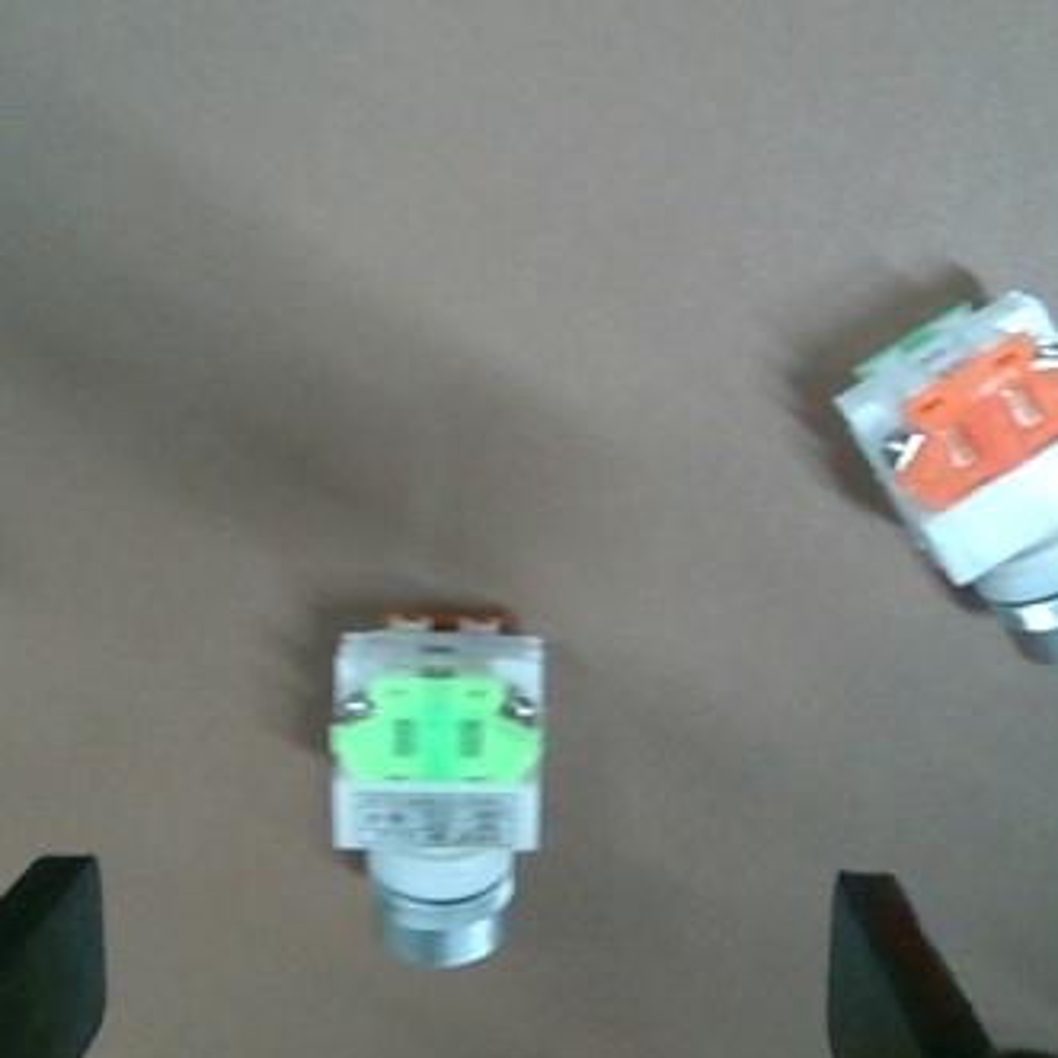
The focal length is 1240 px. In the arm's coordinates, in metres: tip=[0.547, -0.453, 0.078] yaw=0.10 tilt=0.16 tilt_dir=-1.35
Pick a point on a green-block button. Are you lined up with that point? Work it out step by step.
Green-block button: pixel (436, 765)
Spot straight below the gripper: (480, 757)
Gap right in the image ≈ -0.008 m
Gap up in the image ≈ -0.001 m
Image right, in the arm's axes = (cos(yaw), sin(yaw)) = (cos(0.10), sin(0.10)) = (0.995, 0.100)
Image up, in the arm's axes = (-sin(yaw), cos(yaw)) = (-0.100, 0.995)
Move = gap right · image right + gap up · image up = -0.008 · (0.995, 0.100) + (-0.001) · (-0.100, 0.995) = (-0.008, -0.002) m
New position = tip + move = (0.547, -0.453) + (-0.008, -0.002) = (0.539, -0.455) m
Length of the move = √((-0.008)² + (-0.002)²) = 0.008 m
Lined up (within 0.02 m)? 0.008 < 0.02, so yes
